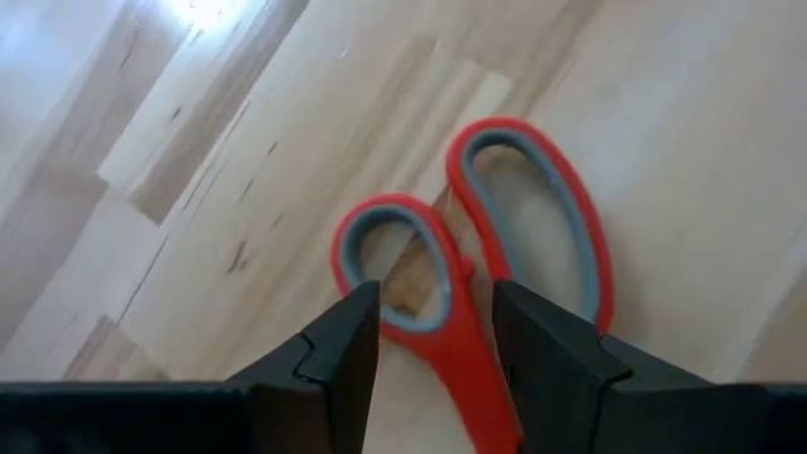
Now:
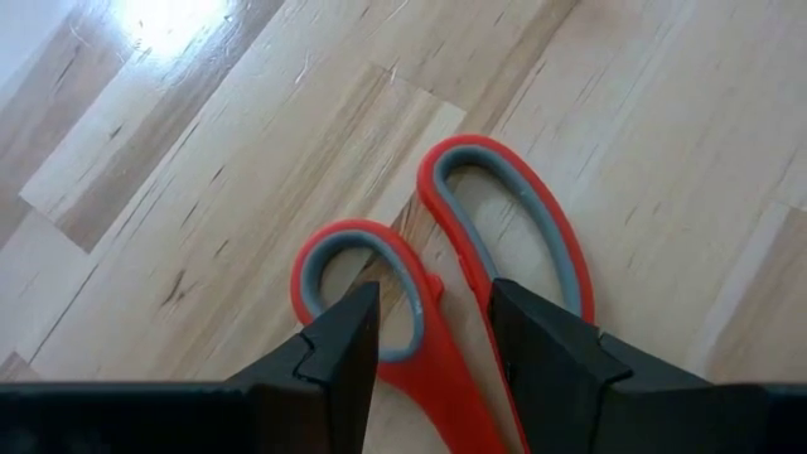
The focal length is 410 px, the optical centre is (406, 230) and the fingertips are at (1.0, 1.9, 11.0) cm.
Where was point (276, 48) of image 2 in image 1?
[321, 25]
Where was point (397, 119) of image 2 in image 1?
[443, 90]
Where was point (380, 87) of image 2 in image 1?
[424, 59]
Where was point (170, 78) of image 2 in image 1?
[221, 60]
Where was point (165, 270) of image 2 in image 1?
[228, 241]
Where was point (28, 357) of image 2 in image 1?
[116, 320]
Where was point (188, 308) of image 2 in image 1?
[250, 276]
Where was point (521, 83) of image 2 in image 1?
[567, 53]
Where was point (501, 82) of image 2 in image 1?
[547, 51]
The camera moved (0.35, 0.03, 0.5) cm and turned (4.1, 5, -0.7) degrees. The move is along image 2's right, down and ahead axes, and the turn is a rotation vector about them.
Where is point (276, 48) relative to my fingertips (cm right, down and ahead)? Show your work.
Same point in image 1: (321, 25)
Lens distortion: small
With the camera's turn undone = (321, 25) rotated by (-4.1, -5, 0.7) degrees = (289, 55)
Parallax in x = 289 - 276 = 13 px
Pixels from centre = 289 - 406 = -117 px
Depth = (focal length * move right - pixels from centre * move ahead) / parallax = (410 * 0.35 - (-117) * 0.5) / 13 = (143.5 - (-58.5)) / 13 = 202 / 13 = 15.5 cm
Right of the camera = (x - centre x) * depth / focal length = (276 - 406) * 15.5 / 410 = -4.9 cm
Down from the camera = (y - centre y) * depth / focal length = (48 - 230) * 15.5 / 410 = -6.9 cm
From the fingertips = (right, down, depth) - fingertips = (-4.9, -6.9, 15.5) - (1.0, 1.9, 11.0) = (-5.9, -8.8, 4.5) cm
Between the fingers? no
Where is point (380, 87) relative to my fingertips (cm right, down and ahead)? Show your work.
Same point in image 1: (424, 59)
Lens distortion: small
With the camera's turn undone = (424, 59) rotated by (-4.1, -5, 0.7) degrees = (390, 93)
Parallax in x = 390 - 380 = 10 px
Pixels from centre = 390 - 406 = -16 px
Depth = (focal length * move right - pixels from centre * move ahead) / parallax = (410 * 0.35 - (-16) * 0.5) / 10 = (143.5 - (-8)) / 10 = 151.5 / 10 = 15.2 cm
Right of the camera = (x - centre x) * depth / focal length = (380 - 406) * 15.2 / 410 = -1.0 cm
Down from the camera = (y - centre y) * depth / focal length = (87 - 230) * 15.2 / 410 = -5.3 cm
From the fingertips = (right, down, depth) - fingertips = (-1.0, -5.3, 15.2) - (1.0, 1.9, 11.0) = (-2.0, -7.2, 4.2) cm
Between the fingers? no
